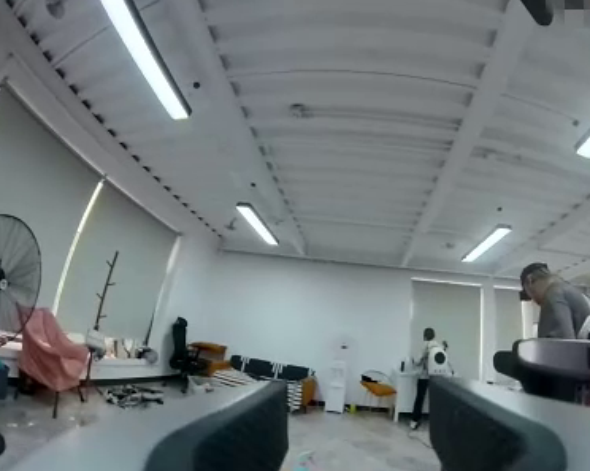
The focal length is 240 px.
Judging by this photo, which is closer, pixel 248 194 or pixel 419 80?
pixel 419 80

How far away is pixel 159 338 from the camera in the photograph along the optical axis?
3641 mm

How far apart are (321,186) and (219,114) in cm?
134.5

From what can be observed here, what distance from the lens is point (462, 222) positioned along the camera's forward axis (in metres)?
2.69

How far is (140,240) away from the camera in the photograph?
11.645ft

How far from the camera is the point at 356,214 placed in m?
3.23

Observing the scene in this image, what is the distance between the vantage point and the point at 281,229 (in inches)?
157.70

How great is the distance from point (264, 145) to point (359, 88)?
112.1 cm

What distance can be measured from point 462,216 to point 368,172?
1.42 meters

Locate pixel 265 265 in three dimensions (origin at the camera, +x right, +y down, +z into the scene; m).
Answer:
(-0.590, 0.589, 4.825)

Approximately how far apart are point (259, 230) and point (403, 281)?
2788mm

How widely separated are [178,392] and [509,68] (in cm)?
490.3

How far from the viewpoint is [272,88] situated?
5.931 ft

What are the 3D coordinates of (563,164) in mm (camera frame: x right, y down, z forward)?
(2407, -795, 1321)

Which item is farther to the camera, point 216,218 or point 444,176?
point 216,218

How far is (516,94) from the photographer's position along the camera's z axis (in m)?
1.11

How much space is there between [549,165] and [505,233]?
3.092 feet

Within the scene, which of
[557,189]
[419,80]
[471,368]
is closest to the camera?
[419,80]

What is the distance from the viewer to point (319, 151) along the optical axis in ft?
7.61

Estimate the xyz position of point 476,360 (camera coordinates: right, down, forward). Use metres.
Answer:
(3.264, 2.323, 3.186)

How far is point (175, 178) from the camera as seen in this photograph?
11.064 ft

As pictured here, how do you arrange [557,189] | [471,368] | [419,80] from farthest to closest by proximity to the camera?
1. [471,368]
2. [557,189]
3. [419,80]

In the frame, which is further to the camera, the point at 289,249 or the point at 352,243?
the point at 289,249
